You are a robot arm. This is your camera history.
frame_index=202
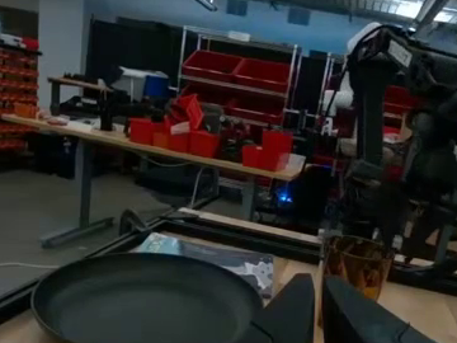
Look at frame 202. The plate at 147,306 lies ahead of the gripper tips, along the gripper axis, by 0.341 m.
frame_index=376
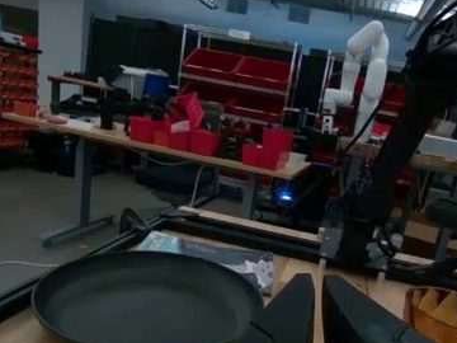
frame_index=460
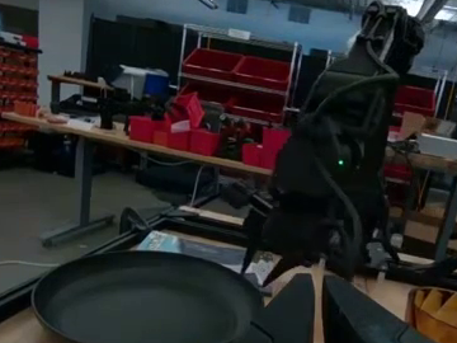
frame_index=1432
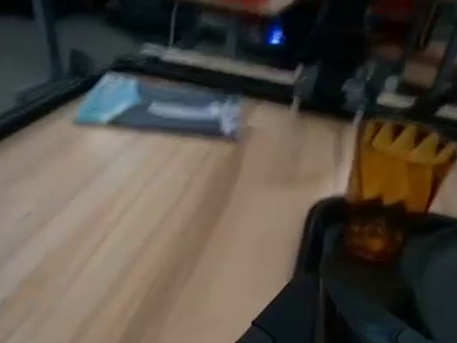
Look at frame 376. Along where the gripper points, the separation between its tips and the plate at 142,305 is 0.339 m.
